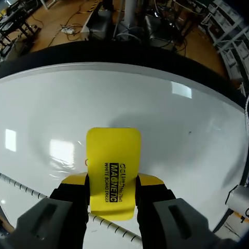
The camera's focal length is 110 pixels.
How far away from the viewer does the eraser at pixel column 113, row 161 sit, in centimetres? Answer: 8.6 cm
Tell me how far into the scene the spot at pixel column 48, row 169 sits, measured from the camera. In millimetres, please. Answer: 137 mm
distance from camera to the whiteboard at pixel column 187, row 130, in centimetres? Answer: 16.2 cm
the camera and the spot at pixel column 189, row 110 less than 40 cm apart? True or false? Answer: true
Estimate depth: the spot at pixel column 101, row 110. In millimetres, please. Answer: 151 mm
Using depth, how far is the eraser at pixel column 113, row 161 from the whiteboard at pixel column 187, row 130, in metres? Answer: 0.140 m
